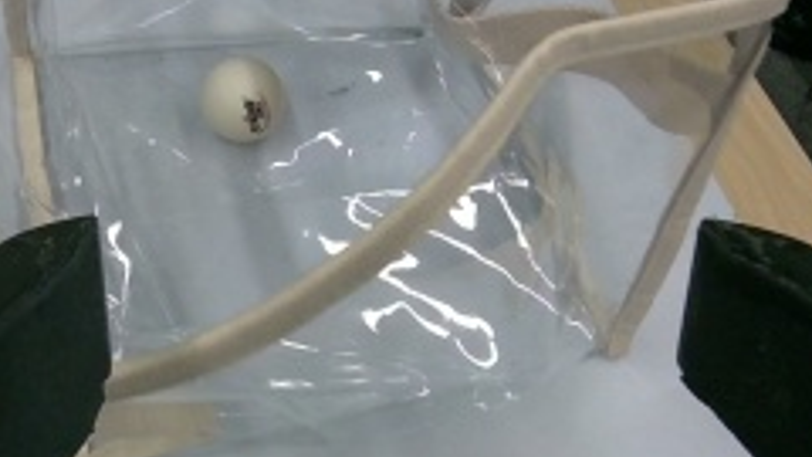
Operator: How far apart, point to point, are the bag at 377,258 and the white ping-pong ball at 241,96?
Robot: Around 255 millimeters.
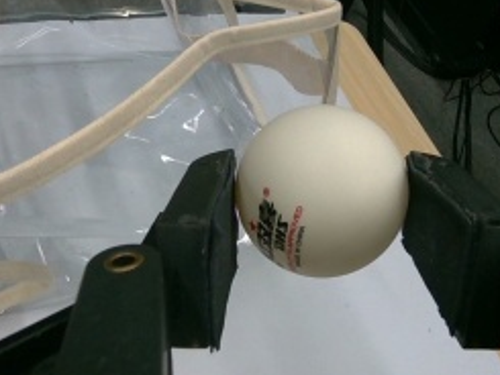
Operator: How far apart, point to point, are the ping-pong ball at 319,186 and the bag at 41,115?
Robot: Around 334 millimeters.
